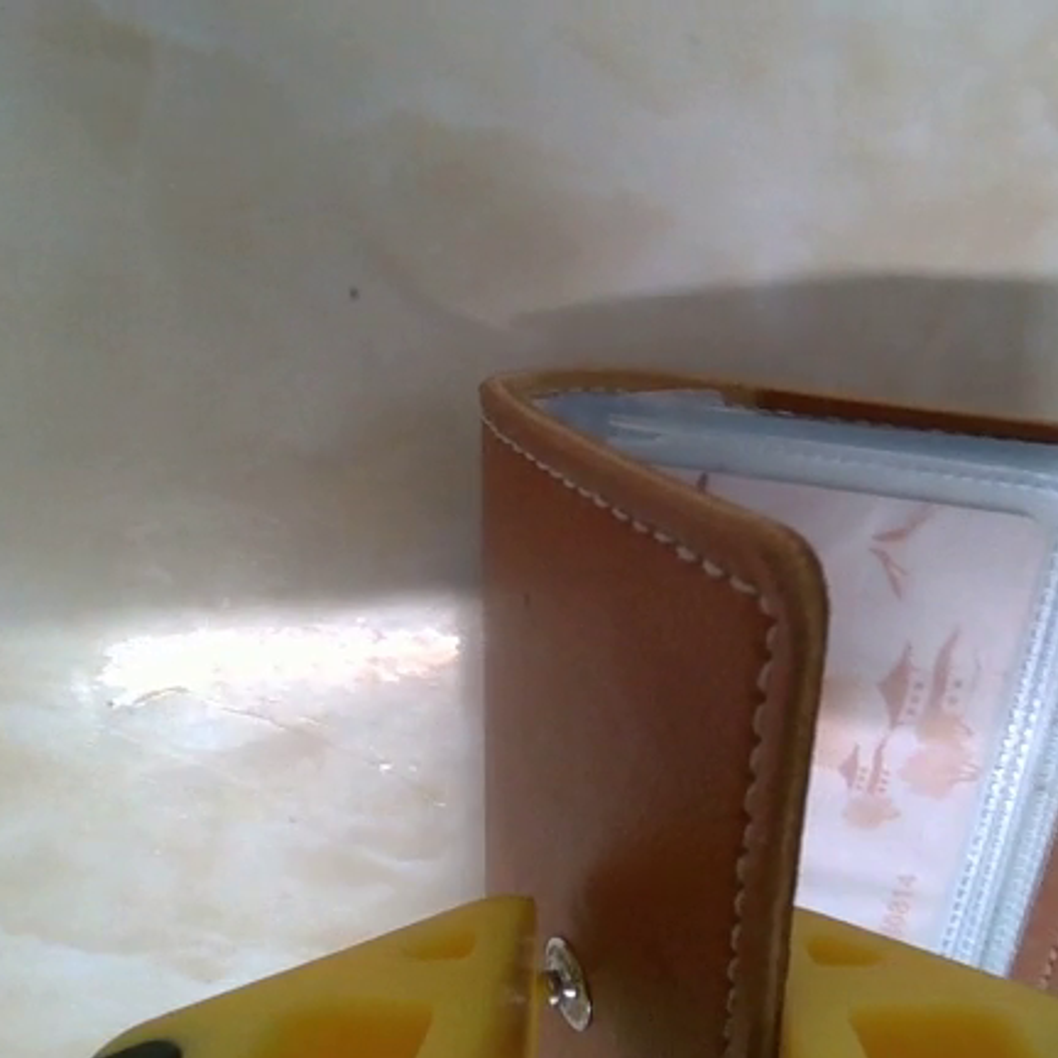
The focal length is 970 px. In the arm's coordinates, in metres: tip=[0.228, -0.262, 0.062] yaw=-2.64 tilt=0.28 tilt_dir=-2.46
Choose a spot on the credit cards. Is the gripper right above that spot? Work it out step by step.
Credit cards: pixel (909, 711)
Spot straight below the gripper: (643, 947)
Gap right in the image ≈ 0.044 m
Gap up in the image ≈ 0.004 m
Image right, in the arm's axes = (cos(yaw), sin(yaw)) = (cos(-2.64), sin(-2.64)) = (-0.877, -0.481)
Image up, in the arm's axes = (-sin(yaw), cos(yaw)) = (0.481, -0.877)
Move = gap right × image right + gap up × image up = 0.044 × (-0.877, -0.481) + 0.004 × (0.481, -0.877) = (-0.037, -0.025) m
Goal = tip + move = (0.228, -0.262) + (-0.037, -0.025) = (0.191, -0.287) m
Length of the move = √((-0.037)² + (-0.025)²) = 0.045 m
Lined up (within 0.02 m)? 0.045 ≥ 0.02, so no
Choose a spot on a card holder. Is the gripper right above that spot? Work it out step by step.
Card holder: pixel (640, 738)
Spot straight below the gripper: (643, 947)
Gap right in the image ≈ -0.002 m
Gap up in the image ≈ 0.027 m
Image right, in the arm's axes = (cos(yaw), sin(yaw)) = (cos(-2.64), sin(-2.64)) = (-0.877, -0.481)
Image up, in the arm's axes = (-sin(yaw), cos(yaw)) = (0.481, -0.877)
Move = gap right × image right + gap up × image up = -0.002 × (-0.877, -0.481) + 0.027 × (0.481, -0.877) = (0.015, -0.023) m
Goal = tip + move = (0.228, -0.262) + (0.015, -0.023) = (0.243, -0.285) m
Length of the move = √(0.015² + (-0.023)²) = 0.027 m
Lined up (within 0.02 m)? 0.027 ≥ 0.02, so no
